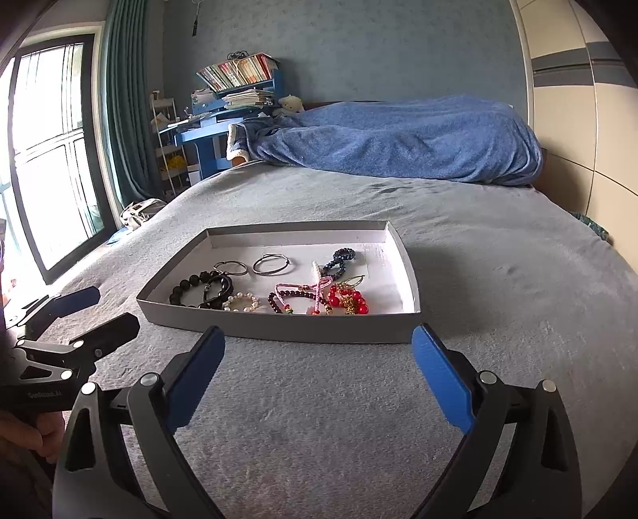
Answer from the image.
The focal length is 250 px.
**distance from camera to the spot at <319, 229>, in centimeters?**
approximately 35.6 cm

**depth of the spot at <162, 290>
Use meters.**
approximately 0.267 m

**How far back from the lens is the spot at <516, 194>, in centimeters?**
approximately 61.2 cm

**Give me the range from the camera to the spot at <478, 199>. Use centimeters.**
approximately 56.3 cm

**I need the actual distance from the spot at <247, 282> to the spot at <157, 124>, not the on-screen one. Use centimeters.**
approximately 217.5 cm

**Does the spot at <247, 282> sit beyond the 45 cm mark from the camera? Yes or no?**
no

